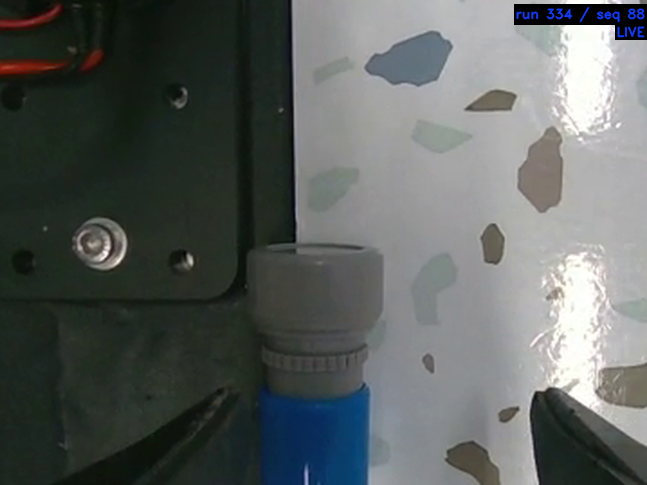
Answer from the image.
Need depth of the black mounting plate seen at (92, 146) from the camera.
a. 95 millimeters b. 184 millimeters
b
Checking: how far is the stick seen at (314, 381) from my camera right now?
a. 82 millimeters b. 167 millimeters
b
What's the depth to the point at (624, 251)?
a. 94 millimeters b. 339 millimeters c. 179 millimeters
c
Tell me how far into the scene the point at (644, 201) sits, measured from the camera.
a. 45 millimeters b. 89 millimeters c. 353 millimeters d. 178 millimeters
d
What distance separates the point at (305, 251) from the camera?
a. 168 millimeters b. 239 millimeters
a
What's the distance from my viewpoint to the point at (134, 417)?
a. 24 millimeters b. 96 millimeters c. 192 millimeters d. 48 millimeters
c
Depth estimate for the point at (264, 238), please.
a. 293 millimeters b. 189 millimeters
b
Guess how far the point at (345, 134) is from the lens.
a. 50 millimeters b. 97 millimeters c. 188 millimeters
c
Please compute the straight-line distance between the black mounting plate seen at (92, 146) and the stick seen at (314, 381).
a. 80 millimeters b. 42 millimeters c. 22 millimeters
a
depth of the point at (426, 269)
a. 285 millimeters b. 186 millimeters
b
